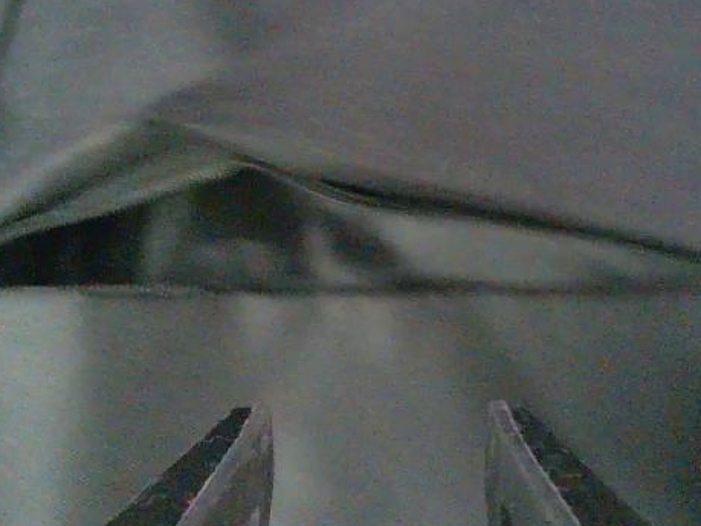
Answer this for the image: pixel <243, 268> closer to the camera than pixel <605, 320>? (Y/N)
Answer:
N
Pixel <608, 404> is how far from the camera?
Answer:
Around 13.9cm.
Is the separation between pixel <533, 398> and the camera under 7cm? (Y/N)
Answer:
N
So which is further, pixel <209, 280> or pixel <538, 386>?
Answer:
Probably pixel <209, 280>.
What depth does the camera see pixel <669, 349> at?
Answer:
I'd say 14.0cm.
Next, the distance between pixel <669, 349> and pixel <538, 386>.
Answer:
The distance is about 3.3cm.
